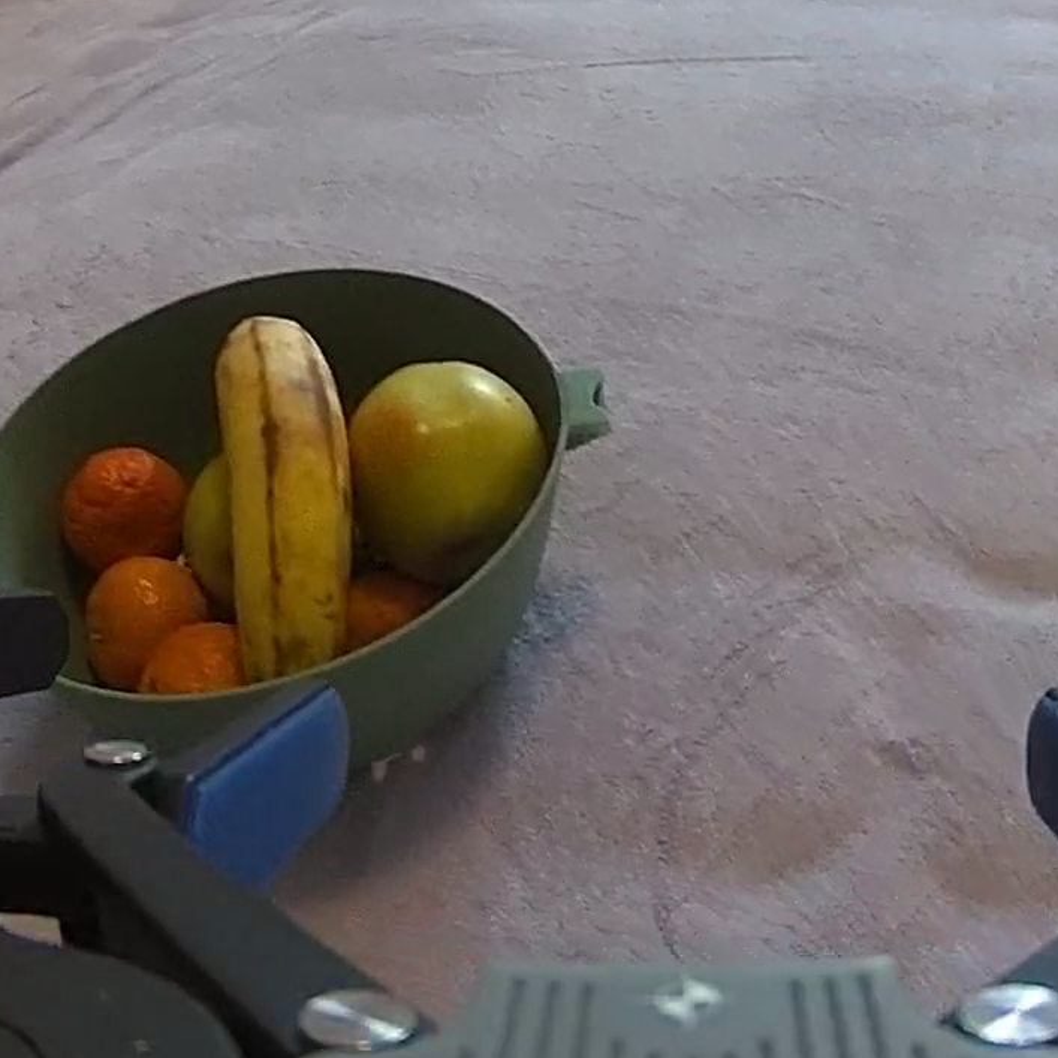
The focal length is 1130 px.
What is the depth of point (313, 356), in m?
0.330
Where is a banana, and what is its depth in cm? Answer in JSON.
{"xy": [277, 404], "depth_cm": 30.7}
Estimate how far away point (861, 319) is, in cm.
48.8
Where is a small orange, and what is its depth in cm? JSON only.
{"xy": [136, 600], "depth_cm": 32.7}
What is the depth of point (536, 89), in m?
0.713
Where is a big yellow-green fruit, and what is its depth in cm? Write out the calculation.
Position in the image: (445, 445)
Endpoints: (369, 539), (511, 386)
Size in pixels = √((511 - 369)² + (539 - 386)²) = 209 px
Real size ≈ 6.3 cm
Distance from the camera = focal length · real size / size in pixels = 1130 · 6.3 / 209 = 34.1 cm
